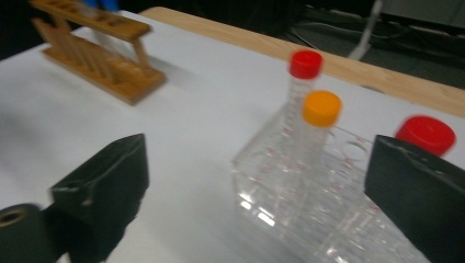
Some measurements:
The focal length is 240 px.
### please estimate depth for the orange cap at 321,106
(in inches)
Roughly 5.1 in

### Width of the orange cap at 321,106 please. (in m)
Roughly 0.019 m

